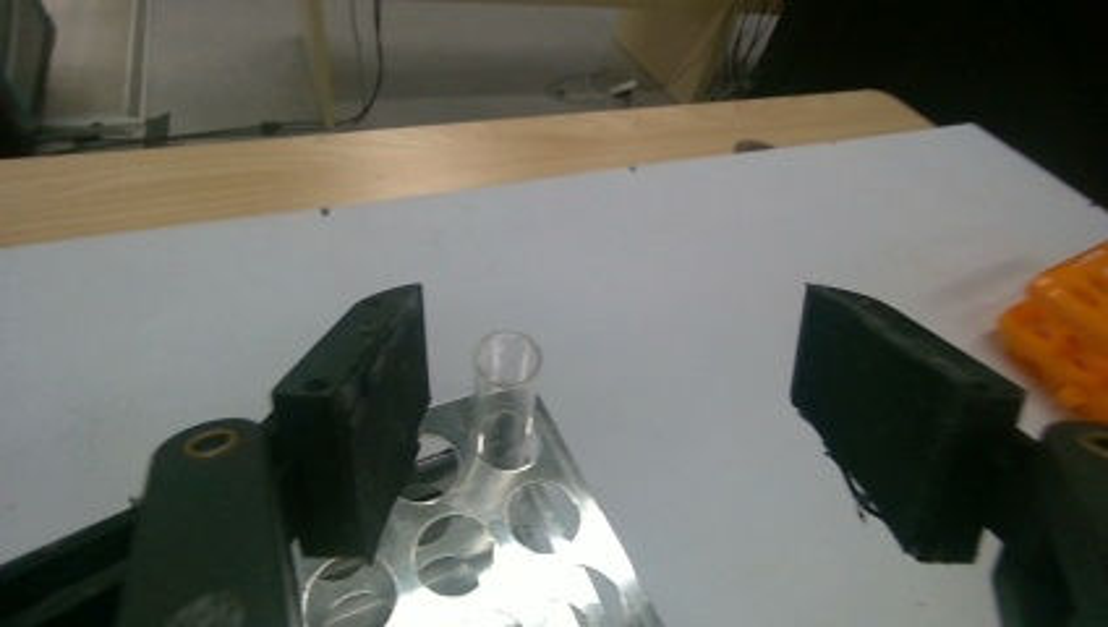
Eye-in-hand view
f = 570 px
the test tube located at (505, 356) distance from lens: 0.13 metres
